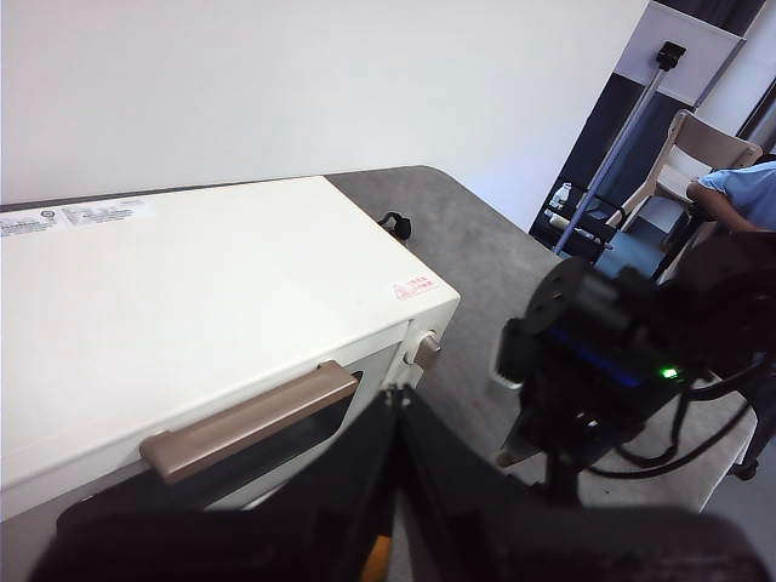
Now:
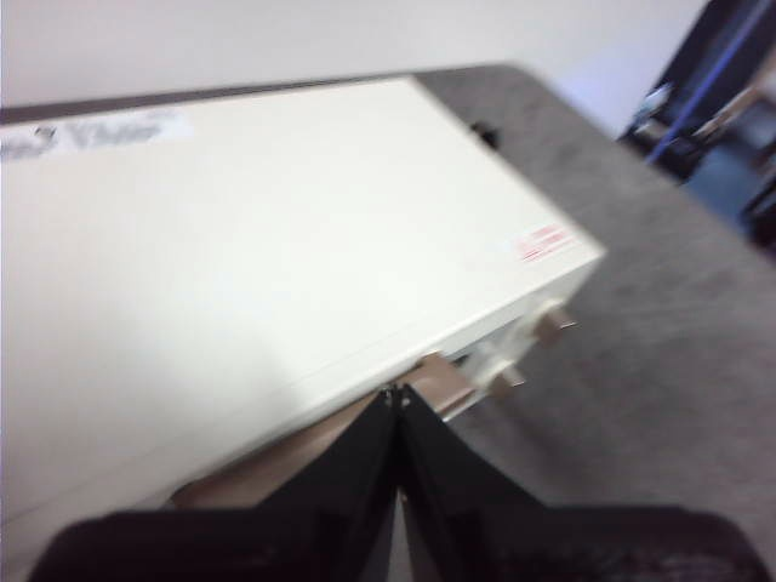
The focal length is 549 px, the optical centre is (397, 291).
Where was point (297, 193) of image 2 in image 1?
[233, 254]
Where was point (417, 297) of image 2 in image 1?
[318, 322]
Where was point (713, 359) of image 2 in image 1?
hidden
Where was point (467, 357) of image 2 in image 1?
[363, 370]
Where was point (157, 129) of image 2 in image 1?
[129, 211]
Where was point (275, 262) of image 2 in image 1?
[215, 298]
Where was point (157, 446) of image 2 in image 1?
[131, 407]
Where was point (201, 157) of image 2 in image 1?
[162, 230]
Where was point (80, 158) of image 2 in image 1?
[74, 231]
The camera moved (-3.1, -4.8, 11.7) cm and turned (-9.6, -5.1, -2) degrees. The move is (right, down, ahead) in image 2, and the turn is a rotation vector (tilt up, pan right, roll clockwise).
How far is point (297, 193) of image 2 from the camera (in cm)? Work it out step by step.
Same point in image 1: (233, 254)
Lens distortion: small
Corrected for the turn = (233, 254) rotated by (9.6, 5.1, 2) degrees = (285, 157)
Parallax in y = 157 − 193 = -36 px
Pixels from centre = 157 − 291 = -134 px
Depth = (focal length × move down − pixels from centre × move ahead) ÷ parallax = (549 × (-4.8) − (-134) × 11.7) ÷ (-36) = (-2635.2 − (-1567.8)) ÷ (-36) = -1067.4 ÷ (-36) = 29.7 cm
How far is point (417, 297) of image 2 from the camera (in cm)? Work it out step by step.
Same point in image 1: (318, 322)
Lens distortion: small
Corrected for the turn = (318, 322) rotated by (9.6, 5.1, 2) degrees = (368, 228)
Parallax in y = 228 − 297 = -69 px
Pixels from centre = 228 − 291 = -63 px
Depth = (focal length × move down − pixels from centre × move ahead) ÷ parallax = (549 × (-4.8) − (-63) × 11.7) ÷ (-69) = (-2635.2 − (-737.1)) ÷ (-69) = -1898.1 ÷ (-69) = 27.5 cm
